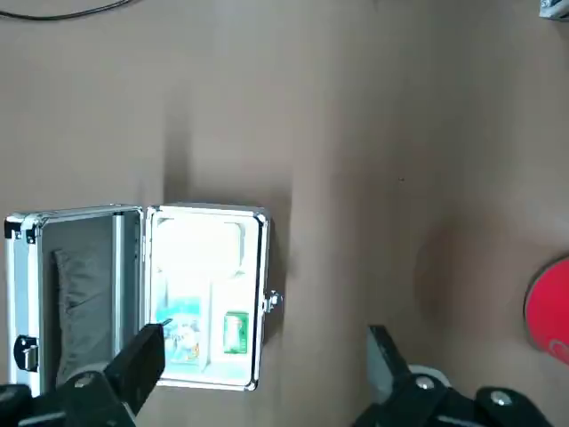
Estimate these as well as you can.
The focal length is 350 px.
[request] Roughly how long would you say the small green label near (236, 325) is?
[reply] roughly 6.2 centimeters
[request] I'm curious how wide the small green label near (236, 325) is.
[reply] roughly 3.5 centimeters
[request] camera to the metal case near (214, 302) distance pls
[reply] roughly 49.7 centimeters
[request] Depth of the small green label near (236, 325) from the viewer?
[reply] roughly 49.5 centimeters
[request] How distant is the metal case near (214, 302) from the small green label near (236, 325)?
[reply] roughly 4.5 centimeters
